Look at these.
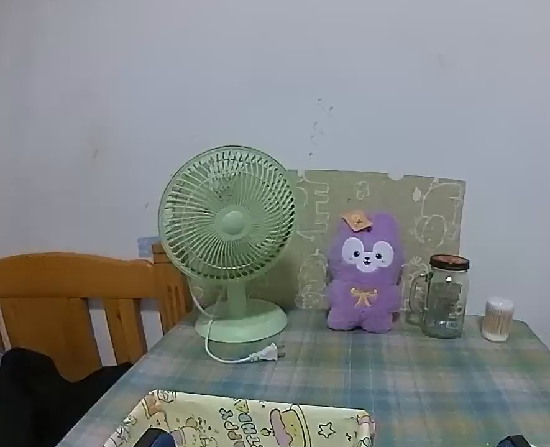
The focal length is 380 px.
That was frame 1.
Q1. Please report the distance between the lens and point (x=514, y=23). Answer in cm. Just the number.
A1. 60.7

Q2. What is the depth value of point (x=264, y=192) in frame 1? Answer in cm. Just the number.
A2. 57.6

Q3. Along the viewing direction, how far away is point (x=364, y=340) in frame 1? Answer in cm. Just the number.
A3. 61.1

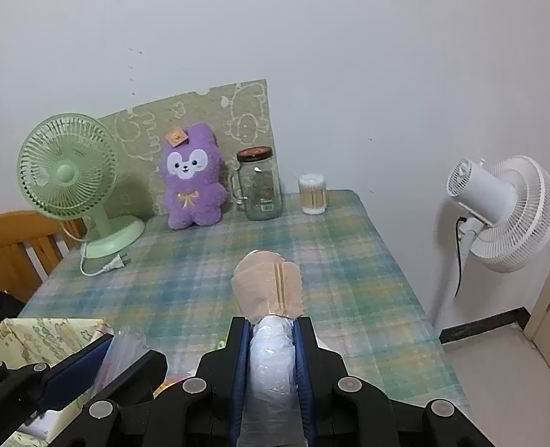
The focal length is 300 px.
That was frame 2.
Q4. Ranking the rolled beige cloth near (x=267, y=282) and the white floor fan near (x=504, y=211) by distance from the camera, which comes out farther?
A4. white floor fan

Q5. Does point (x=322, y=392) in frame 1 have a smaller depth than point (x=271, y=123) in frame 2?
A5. yes

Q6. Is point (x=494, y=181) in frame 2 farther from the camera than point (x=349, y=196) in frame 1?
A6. no

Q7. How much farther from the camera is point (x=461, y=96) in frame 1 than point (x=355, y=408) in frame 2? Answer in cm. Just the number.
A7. 59.2

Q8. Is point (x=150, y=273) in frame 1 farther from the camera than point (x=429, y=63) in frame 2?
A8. yes

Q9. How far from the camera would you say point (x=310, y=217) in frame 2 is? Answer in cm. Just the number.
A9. 61.2

